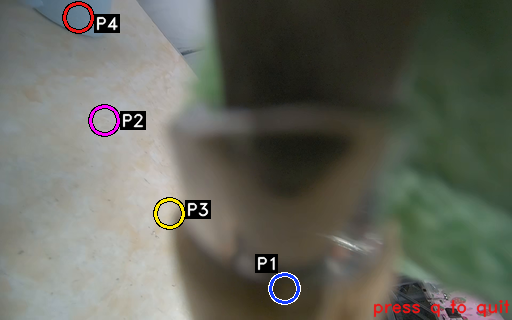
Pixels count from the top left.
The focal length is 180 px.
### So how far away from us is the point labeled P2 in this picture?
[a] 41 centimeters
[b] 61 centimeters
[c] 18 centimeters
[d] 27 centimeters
[d]

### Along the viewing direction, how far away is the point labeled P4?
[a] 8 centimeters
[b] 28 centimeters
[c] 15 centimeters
[b]

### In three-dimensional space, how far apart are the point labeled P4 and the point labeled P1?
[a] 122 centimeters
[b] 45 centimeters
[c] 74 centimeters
[b]

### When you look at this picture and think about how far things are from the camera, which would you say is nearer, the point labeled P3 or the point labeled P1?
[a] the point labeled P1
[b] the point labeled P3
[a]

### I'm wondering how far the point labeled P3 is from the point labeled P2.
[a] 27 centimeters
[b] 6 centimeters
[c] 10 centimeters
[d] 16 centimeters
[d]

